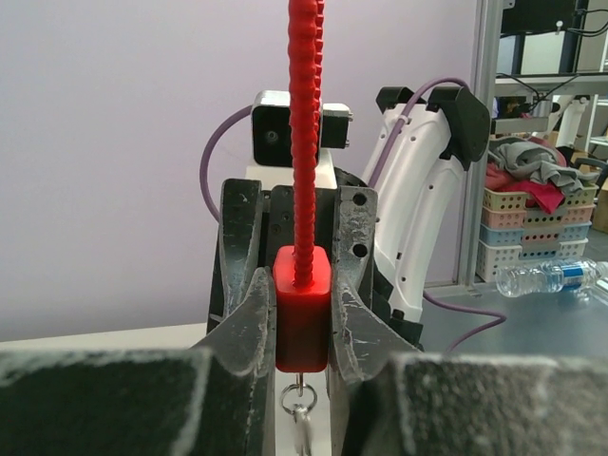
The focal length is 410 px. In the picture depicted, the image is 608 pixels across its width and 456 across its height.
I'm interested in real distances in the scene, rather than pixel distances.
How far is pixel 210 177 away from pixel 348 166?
0.244 metres

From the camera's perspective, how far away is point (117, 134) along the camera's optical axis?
0.673m

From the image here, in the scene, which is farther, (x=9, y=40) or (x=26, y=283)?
(x=26, y=283)

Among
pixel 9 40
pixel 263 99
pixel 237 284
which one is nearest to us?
pixel 237 284

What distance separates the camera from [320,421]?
51.7 centimetres

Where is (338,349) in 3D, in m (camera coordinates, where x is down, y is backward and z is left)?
(0.024, -0.080, -0.007)

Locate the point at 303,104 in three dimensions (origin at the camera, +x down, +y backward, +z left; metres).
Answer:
(-0.027, -0.089, 0.000)

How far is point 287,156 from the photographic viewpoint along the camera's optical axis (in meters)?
0.257

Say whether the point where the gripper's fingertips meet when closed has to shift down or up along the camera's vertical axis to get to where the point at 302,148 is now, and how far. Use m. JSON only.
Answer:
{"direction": "up", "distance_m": 0.037}

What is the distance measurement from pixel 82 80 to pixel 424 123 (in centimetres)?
53.7

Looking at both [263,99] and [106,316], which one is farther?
[106,316]

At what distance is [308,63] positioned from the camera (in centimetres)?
8.4

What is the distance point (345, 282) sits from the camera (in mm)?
127

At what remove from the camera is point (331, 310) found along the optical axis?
11.4 cm

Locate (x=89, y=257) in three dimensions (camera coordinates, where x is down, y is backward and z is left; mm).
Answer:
(53, -736, 382)

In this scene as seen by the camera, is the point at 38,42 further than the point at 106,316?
No

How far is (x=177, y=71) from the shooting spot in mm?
653

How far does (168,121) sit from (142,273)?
0.924 ft

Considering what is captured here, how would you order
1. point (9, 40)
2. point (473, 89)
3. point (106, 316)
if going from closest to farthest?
point (9, 40) < point (473, 89) < point (106, 316)

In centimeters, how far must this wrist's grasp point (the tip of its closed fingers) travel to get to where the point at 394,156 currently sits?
28.6

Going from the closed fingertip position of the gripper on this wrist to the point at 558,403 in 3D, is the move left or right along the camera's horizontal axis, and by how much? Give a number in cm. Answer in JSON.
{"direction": "right", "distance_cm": 1.9}

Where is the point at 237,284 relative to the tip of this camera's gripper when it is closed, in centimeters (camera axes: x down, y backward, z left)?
(0.9, -4.5, 3.3)

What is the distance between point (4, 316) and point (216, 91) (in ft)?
1.847

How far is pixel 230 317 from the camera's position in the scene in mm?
99

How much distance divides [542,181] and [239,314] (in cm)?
77.6

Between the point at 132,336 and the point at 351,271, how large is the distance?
2.056 ft

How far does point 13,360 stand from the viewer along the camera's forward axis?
0.035 m
